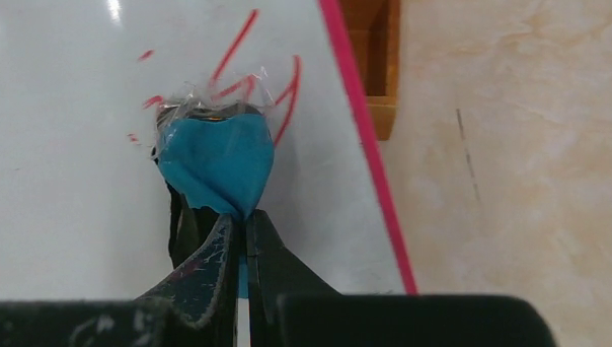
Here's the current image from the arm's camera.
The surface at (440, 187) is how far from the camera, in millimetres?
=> Close to 285 millimetres.
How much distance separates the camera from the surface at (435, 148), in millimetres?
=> Somewhere near 294 millimetres.
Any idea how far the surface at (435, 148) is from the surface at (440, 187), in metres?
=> It's about 0.026 metres.
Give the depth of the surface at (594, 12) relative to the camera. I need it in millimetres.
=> The camera is 322 millimetres from the surface at (594, 12).
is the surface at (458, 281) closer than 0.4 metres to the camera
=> yep
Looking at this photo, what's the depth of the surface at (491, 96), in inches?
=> The camera is 12.0 inches from the surface at (491, 96).
